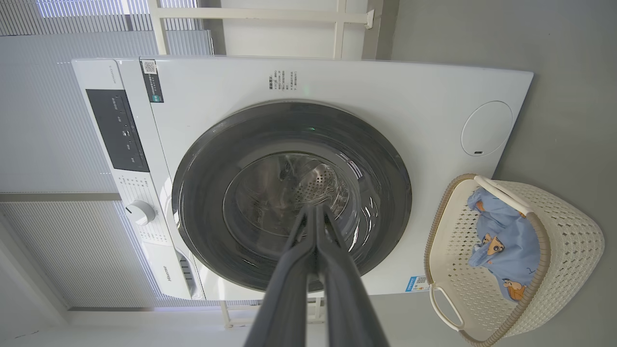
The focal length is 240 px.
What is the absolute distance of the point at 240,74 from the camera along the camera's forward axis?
0.369 meters

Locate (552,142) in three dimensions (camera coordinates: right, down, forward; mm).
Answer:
(423, -52, 398)

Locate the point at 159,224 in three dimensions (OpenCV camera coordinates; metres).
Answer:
(-0.307, 0.107, 0.488)

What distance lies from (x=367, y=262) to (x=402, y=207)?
168 millimetres

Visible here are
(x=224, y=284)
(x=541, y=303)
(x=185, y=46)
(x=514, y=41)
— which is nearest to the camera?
(x=541, y=303)

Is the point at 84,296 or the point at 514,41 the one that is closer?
the point at 514,41

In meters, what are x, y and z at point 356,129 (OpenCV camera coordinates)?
(0.076, -0.068, 0.379)

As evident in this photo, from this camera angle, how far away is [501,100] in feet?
1.361

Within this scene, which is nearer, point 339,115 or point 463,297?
point 339,115

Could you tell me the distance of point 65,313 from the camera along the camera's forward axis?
7.008 ft

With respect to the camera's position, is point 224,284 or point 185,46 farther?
point 185,46

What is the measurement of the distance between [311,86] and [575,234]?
1.362 feet

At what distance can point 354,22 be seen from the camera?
40.61 inches

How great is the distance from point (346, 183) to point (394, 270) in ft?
0.963

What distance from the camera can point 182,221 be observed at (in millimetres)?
437

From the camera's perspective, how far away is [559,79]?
38.1 centimetres

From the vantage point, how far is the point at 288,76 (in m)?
0.374

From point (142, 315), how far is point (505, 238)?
2835 millimetres

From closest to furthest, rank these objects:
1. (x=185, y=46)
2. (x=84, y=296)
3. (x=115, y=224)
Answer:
(x=185, y=46) < (x=115, y=224) < (x=84, y=296)

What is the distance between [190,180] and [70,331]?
115.34 inches

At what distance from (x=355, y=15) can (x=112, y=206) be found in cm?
177.4

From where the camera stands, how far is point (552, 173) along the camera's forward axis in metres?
0.395

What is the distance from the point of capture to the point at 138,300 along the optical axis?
2.031 meters
